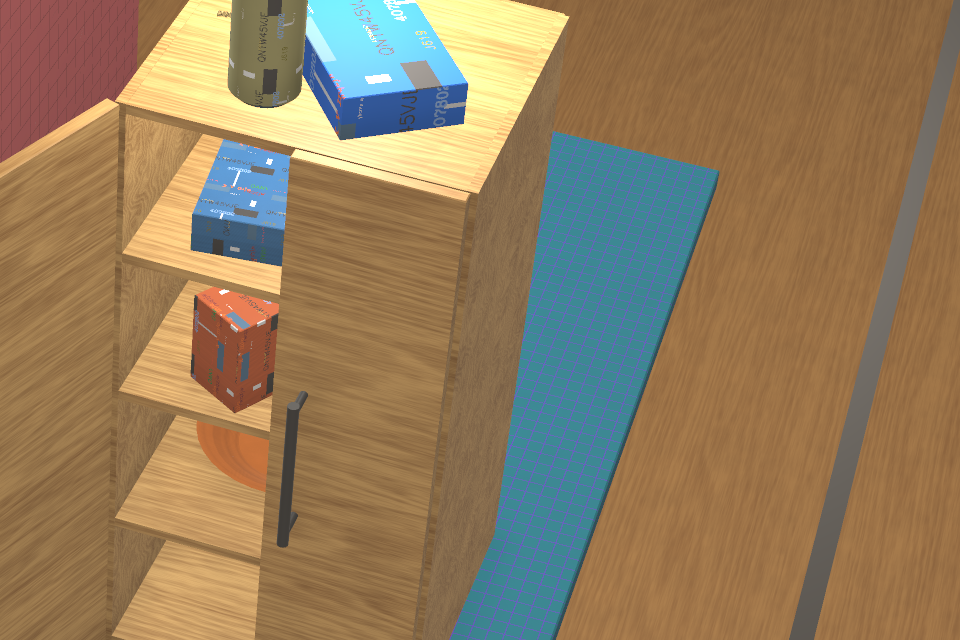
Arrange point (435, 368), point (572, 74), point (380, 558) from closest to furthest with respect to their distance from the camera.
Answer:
1. point (435, 368)
2. point (380, 558)
3. point (572, 74)

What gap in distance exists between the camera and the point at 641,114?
4964 mm

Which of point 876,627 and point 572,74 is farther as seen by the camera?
point 572,74

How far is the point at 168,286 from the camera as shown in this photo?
2598mm

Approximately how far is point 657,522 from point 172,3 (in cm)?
156.5

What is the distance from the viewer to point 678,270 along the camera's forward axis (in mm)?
3305

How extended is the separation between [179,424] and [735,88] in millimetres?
2507

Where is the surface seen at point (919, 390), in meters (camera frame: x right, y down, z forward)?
(0.707, 0.113, 4.423)

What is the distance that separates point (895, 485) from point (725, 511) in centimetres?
28.6

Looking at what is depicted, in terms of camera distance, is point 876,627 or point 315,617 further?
point 876,627

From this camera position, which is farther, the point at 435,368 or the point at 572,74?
the point at 572,74

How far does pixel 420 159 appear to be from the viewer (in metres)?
2.31

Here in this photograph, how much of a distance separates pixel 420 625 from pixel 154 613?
0.31m

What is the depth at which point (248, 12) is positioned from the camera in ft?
7.49

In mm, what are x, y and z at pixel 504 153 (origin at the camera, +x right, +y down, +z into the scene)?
(21, -143, 2353)

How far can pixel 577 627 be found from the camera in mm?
3920

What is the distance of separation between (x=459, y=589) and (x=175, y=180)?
0.53m

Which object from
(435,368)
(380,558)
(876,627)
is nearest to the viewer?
(435,368)

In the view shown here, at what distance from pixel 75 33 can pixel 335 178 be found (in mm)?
1148

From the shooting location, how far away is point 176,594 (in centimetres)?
277.5

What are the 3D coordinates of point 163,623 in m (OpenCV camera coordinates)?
(-0.316, 0.303, 2.741)

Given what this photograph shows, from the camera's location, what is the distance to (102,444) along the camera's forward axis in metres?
2.55

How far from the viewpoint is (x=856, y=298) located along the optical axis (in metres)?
4.60
